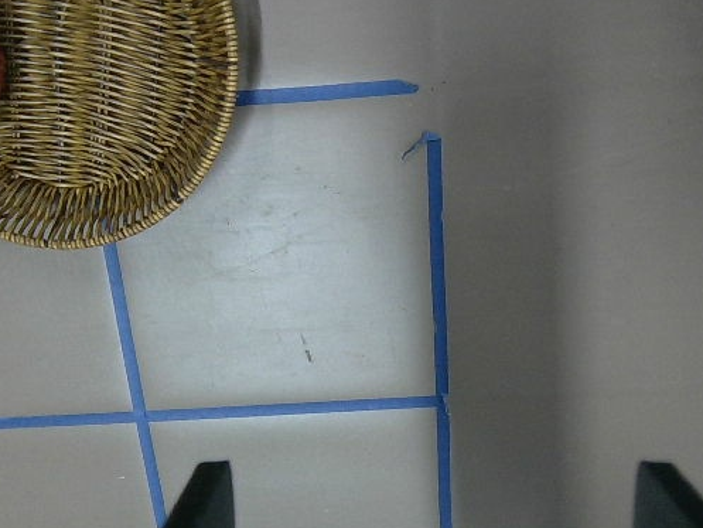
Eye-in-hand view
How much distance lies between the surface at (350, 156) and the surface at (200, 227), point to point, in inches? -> 4.8
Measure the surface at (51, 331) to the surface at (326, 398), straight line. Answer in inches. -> 8.6
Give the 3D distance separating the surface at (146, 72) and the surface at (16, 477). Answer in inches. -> 14.2
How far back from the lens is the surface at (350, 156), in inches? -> 18.3
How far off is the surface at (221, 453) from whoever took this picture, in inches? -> 21.5
